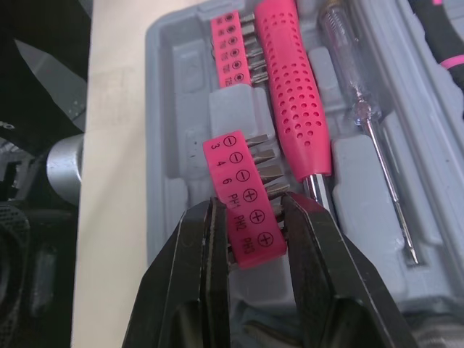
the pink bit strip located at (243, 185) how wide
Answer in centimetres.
1.5 centimetres
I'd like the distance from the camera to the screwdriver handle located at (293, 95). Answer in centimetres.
12.6 centimetres
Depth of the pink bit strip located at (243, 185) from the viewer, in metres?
0.100 metres
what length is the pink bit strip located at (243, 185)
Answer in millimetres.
48 millimetres
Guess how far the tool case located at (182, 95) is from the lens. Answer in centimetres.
15.9 centimetres
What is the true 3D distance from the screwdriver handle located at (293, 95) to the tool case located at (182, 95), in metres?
0.065 metres
